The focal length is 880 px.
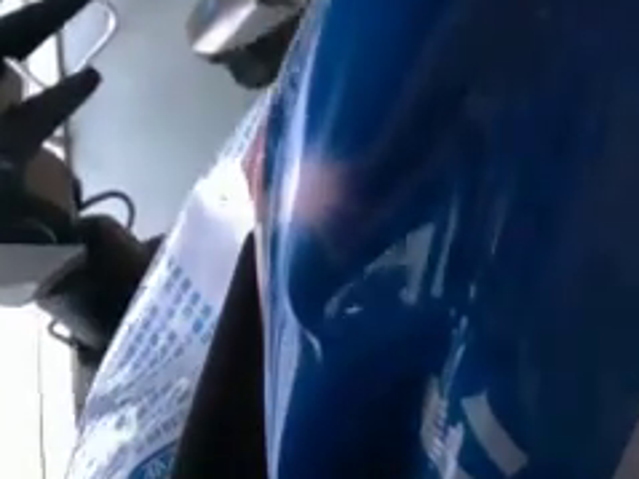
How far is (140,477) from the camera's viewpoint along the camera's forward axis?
0.114m

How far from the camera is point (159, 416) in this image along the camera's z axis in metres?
0.119

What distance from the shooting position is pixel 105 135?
2.903 m

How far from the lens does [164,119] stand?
2644 millimetres

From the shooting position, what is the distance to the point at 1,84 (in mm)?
522

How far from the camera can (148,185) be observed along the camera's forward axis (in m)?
2.527

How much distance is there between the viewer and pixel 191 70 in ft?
8.682

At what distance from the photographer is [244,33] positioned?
2.104 meters
